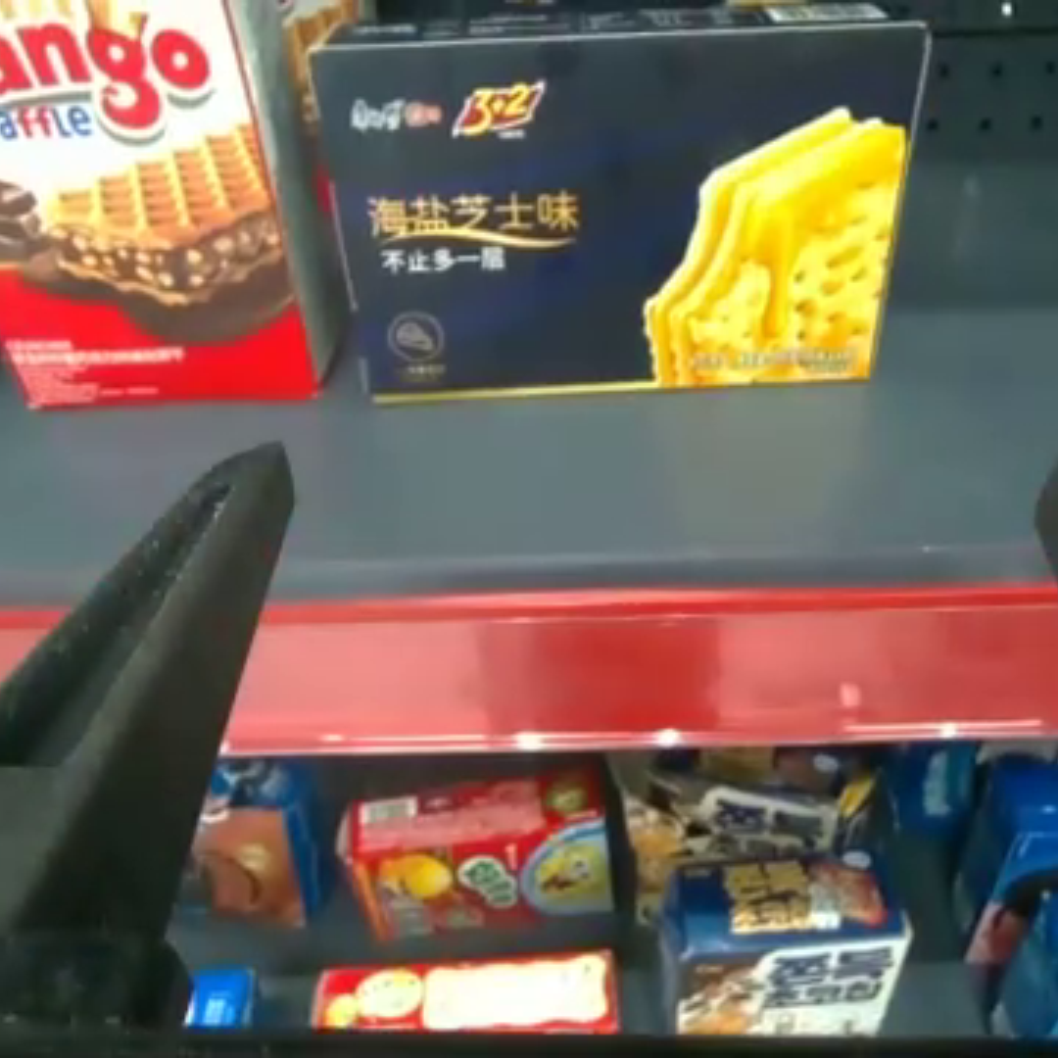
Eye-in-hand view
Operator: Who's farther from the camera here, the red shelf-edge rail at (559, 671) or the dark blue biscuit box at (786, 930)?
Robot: the dark blue biscuit box
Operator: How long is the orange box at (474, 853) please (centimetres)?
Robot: around 14.0 centimetres
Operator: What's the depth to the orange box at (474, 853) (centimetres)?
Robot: around 51.5 centimetres
